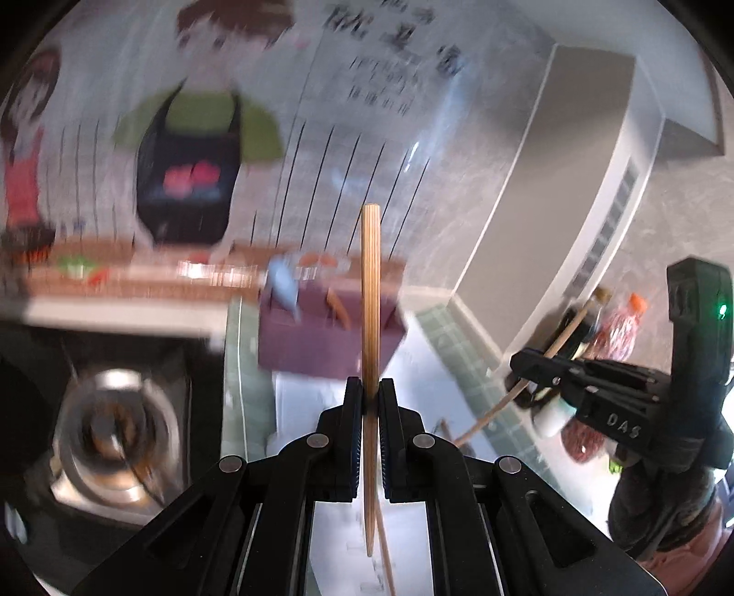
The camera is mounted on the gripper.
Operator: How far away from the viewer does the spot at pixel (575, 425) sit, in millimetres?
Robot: about 395 mm
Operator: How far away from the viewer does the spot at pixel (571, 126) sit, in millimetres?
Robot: about 309 mm
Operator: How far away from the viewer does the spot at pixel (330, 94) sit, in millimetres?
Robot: about 296 mm
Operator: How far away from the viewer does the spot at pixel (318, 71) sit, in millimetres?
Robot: about 269 mm
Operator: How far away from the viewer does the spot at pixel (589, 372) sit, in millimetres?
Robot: about 155 mm
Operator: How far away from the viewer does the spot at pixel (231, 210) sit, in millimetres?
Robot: about 361 mm
